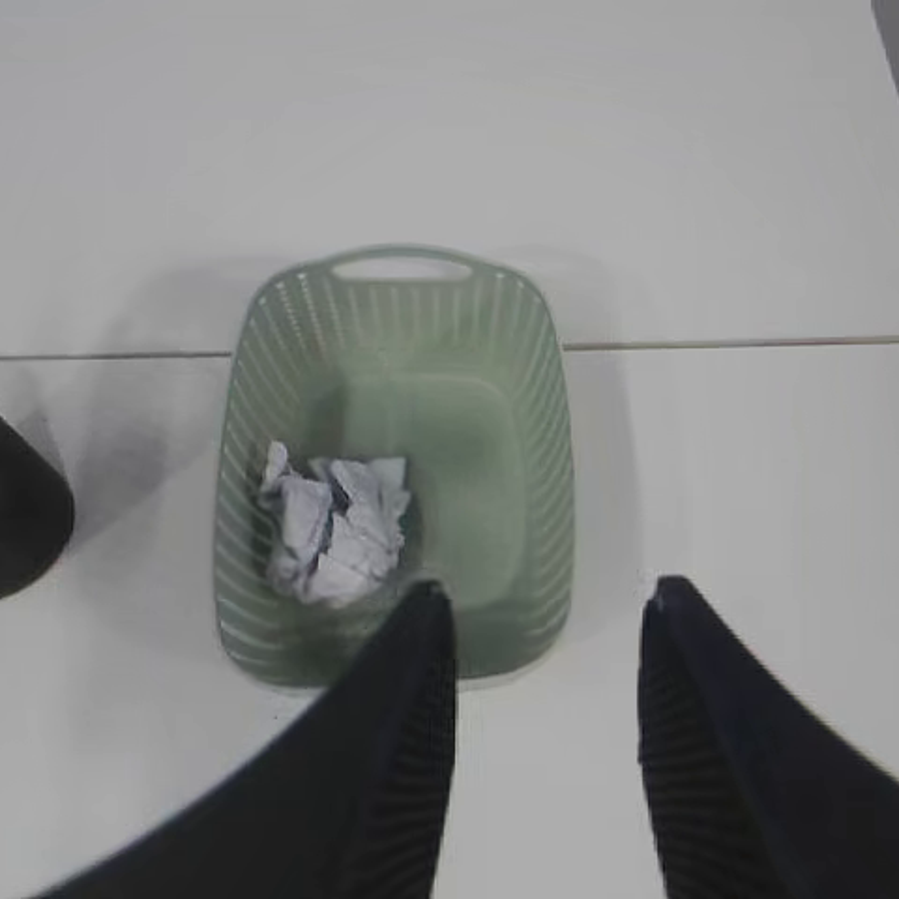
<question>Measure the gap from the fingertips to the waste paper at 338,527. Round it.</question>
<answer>13 inches</answer>
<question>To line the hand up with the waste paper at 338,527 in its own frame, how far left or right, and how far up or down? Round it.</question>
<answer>left 4 inches and down 6 inches</answer>
